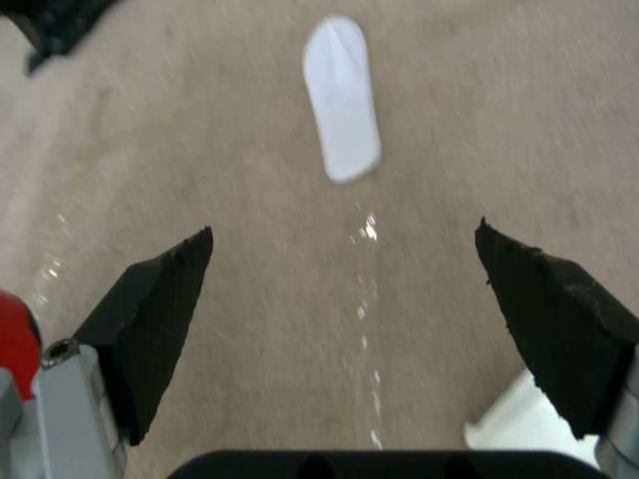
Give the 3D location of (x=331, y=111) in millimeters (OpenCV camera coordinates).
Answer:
(18, -154, 514)

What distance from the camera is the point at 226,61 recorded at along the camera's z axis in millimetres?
676

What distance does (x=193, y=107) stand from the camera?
2.169 ft

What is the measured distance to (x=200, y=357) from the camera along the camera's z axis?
1.507 ft

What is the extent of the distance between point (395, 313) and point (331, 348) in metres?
0.085

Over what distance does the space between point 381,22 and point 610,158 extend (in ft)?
1.204

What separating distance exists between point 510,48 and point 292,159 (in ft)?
1.118

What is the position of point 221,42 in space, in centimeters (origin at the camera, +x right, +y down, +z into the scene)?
(-21.6, -32.6, 70.4)

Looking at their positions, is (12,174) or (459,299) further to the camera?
(12,174)

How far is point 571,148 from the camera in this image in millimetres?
387

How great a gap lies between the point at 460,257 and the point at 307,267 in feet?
0.643

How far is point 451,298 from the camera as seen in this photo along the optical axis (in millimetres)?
376

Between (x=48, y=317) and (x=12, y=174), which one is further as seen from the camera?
(x=12, y=174)

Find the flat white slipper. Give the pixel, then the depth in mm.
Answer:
(341,96), 516 mm

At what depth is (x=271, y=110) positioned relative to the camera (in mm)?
579

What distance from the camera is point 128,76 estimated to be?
2.587 feet

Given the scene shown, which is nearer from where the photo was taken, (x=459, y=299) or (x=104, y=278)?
(x=459, y=299)

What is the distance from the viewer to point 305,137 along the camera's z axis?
53.1cm
